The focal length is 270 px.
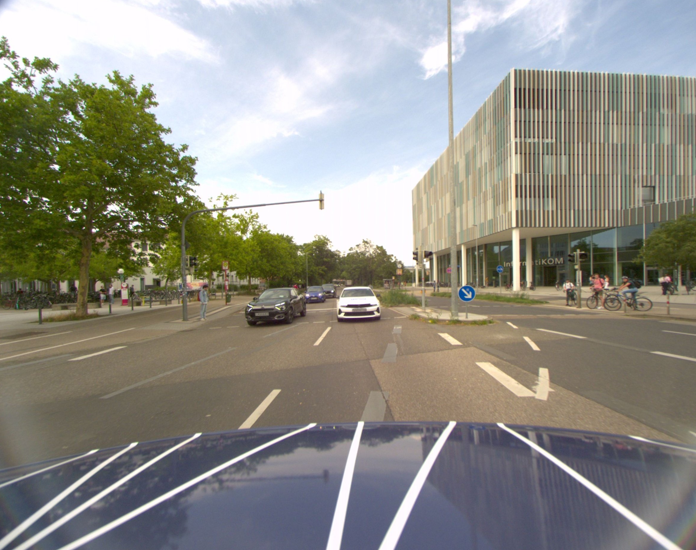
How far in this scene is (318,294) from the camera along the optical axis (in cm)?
2377

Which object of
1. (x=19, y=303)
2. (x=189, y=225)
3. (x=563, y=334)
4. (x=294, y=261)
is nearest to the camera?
(x=563, y=334)

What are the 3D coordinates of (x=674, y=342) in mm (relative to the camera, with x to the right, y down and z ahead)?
(8312, 1719, 6402)

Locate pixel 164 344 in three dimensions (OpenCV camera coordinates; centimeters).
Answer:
(-594, 228, 906)

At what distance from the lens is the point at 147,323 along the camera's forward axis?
533 inches

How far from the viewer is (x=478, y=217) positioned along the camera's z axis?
42013 mm

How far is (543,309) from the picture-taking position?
48.3ft

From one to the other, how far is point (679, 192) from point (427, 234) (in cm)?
3981

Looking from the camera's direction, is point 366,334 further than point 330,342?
Yes

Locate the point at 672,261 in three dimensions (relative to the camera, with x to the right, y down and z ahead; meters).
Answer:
(23.01, -0.93, 18.09)

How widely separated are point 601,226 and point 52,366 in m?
49.7

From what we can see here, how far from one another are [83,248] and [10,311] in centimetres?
1547

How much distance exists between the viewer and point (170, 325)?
1301 centimetres

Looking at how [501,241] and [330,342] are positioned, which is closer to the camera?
[330,342]

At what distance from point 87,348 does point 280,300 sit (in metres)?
6.16

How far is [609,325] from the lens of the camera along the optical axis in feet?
30.1

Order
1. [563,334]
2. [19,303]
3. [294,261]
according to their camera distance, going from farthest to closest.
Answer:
[294,261] → [19,303] → [563,334]

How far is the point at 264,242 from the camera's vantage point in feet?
127

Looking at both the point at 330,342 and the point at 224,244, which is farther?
the point at 224,244

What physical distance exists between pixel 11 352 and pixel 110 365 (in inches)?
177

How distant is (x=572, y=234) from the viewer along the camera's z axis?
133ft

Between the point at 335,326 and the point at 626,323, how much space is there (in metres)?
10.8

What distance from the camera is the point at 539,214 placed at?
33773mm
